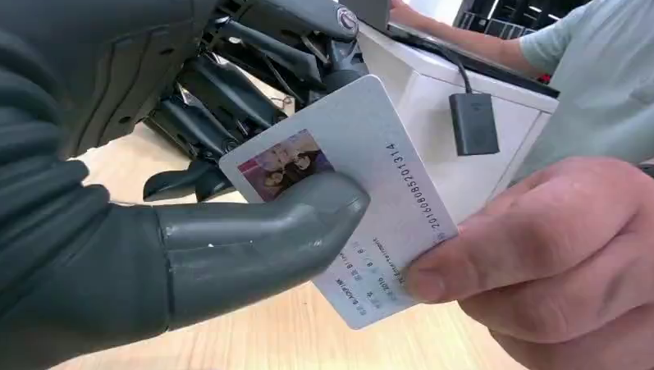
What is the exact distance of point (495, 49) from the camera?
68.6 cm

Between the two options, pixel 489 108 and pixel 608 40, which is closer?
pixel 489 108

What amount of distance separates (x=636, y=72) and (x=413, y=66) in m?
0.348

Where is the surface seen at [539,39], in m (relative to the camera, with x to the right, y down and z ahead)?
(0.396, -0.271, 0.644)

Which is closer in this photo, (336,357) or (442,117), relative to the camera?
(336,357)

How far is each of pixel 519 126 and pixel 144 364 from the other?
47.1 centimetres

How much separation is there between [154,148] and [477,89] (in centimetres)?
45.5

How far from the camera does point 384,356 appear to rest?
33.2 centimetres

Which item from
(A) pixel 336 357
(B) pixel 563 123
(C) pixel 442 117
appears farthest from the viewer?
(B) pixel 563 123

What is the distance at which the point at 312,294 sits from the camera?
0.375 metres

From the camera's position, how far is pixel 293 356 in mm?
306

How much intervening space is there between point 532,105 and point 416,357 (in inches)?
13.02

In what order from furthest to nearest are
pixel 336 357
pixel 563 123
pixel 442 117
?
pixel 563 123, pixel 442 117, pixel 336 357

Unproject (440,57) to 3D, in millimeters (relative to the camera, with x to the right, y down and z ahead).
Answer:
(136, -153, 422)

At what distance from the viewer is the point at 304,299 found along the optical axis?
0.365 m

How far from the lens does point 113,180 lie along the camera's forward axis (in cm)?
44.1

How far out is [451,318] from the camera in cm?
40.0

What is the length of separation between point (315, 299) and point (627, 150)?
47.6 centimetres

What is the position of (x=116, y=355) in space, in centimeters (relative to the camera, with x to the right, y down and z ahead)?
(-15.7, 12.7, 26.4)

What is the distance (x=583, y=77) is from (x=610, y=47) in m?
0.050

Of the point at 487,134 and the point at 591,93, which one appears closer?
the point at 487,134

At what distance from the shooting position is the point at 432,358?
0.344 meters

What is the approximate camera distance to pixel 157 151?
1.750 feet
